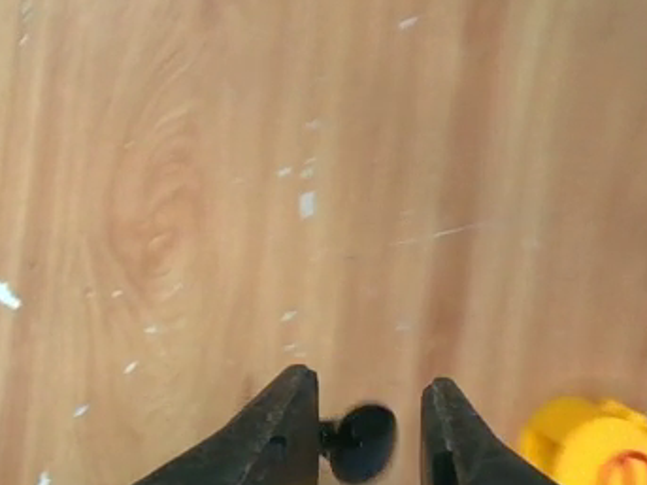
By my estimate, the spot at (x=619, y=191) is 29.8 cm from the camera.
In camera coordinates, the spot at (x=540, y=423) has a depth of 29.2 cm.
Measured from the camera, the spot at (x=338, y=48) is 27.7 cm away.
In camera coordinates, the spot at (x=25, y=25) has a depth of 26.0 cm.
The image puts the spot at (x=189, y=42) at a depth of 26.8 cm.
